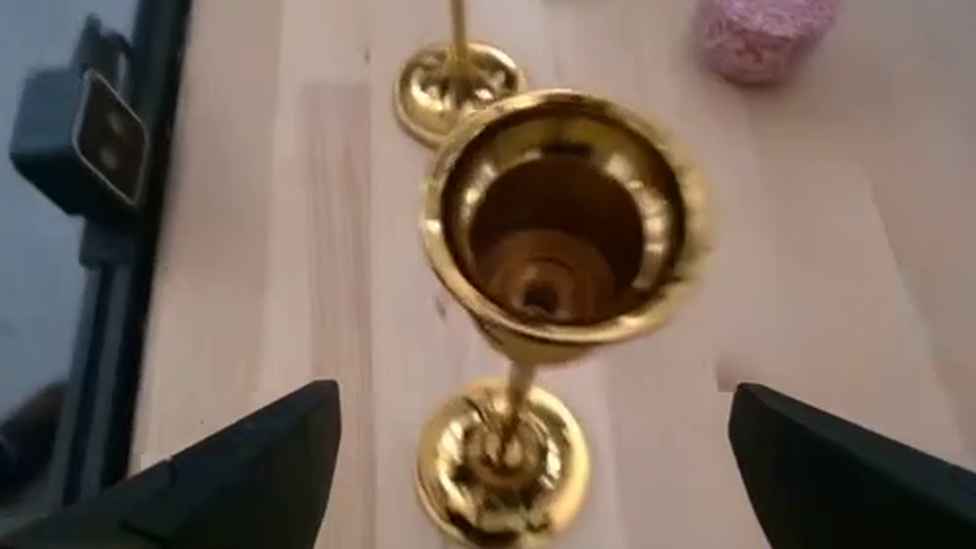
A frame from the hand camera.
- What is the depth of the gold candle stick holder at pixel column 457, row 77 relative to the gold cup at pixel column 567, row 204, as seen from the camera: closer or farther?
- farther
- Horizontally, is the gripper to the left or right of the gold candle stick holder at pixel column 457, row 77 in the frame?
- right
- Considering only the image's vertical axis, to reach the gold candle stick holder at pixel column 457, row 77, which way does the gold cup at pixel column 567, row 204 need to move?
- up
